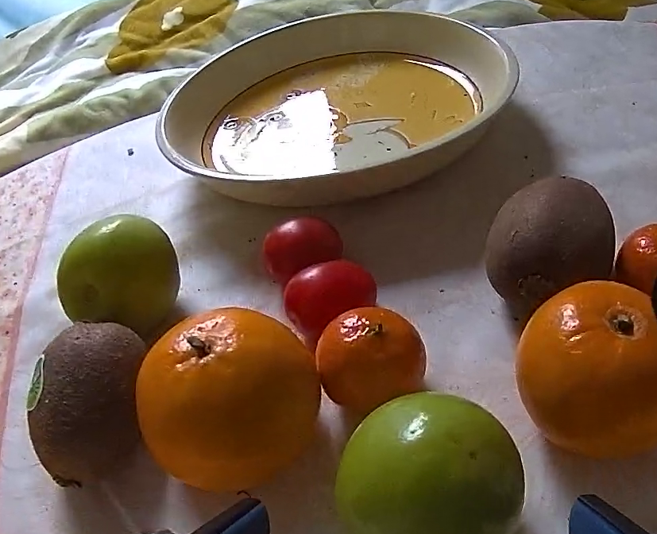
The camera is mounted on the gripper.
What's the distance from my viewpoint to the spot at pixel (628, 400)? Report lengths in cm.
Answer:
14.9 centimeters
In this photo, does the spot at pixel (599, 361) lie less than 7.4 centimeters from the point the shot was taken from? Return a boolean.
Answer:
False
The spot at pixel (144, 55) is less than 44 centimeters from camera, true? Return a boolean.
Answer:
False
How far away from the viewer does the spot at pixel (56, 249) sit? Report lengths in cm.
Answer:
32.2 centimeters
Okay, the spot at pixel (406, 139) versus the spot at pixel (374, 511): which one's closer to the camera?
Answer:
The spot at pixel (374, 511)
